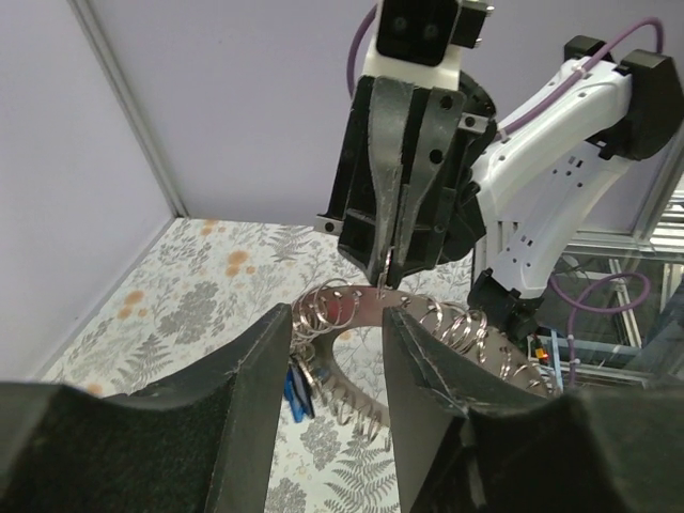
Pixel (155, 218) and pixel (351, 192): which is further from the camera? pixel (155, 218)
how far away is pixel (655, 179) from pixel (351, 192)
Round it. about 0.72 m
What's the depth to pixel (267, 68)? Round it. about 0.76 m
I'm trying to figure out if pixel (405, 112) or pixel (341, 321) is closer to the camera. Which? pixel (341, 321)
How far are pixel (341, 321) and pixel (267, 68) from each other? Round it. about 0.71 m
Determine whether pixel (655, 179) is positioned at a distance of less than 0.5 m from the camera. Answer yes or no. no
